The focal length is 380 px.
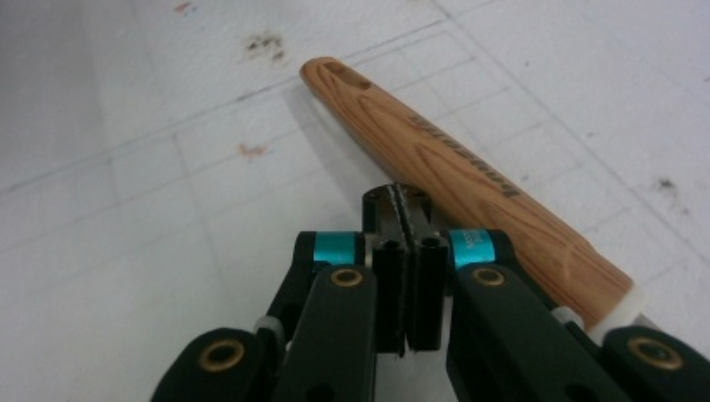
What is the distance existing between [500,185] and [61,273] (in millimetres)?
128

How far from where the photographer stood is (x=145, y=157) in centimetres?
13.3

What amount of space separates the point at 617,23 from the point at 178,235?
0.626 ft

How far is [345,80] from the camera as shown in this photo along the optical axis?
124 mm

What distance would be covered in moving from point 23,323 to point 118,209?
0.130 feet

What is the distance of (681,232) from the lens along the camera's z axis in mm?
109

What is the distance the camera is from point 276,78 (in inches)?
5.89

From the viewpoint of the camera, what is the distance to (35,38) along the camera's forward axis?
0.554ft

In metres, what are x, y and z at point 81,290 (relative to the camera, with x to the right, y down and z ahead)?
(-0.080, 0.026, 0.109)

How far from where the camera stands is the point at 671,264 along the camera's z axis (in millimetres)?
105

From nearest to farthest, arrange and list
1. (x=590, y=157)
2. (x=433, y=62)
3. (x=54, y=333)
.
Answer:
(x=54, y=333) < (x=590, y=157) < (x=433, y=62)

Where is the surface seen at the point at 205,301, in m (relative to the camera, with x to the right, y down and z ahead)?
(-0.042, 0.028, 0.106)

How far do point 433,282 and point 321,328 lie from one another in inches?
1.05

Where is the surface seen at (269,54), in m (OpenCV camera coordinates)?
(-0.036, -0.061, 0.157)

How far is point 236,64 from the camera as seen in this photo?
0.155 meters

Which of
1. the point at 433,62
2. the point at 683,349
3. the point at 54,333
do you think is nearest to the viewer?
the point at 683,349

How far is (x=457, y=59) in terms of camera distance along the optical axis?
0.150m

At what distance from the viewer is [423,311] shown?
72 millimetres

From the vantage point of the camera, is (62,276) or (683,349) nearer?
(683,349)

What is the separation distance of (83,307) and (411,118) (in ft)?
0.352

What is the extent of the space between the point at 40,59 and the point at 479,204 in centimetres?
19.3

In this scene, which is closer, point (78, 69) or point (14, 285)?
point (14, 285)

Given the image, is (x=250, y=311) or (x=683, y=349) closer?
(x=683, y=349)
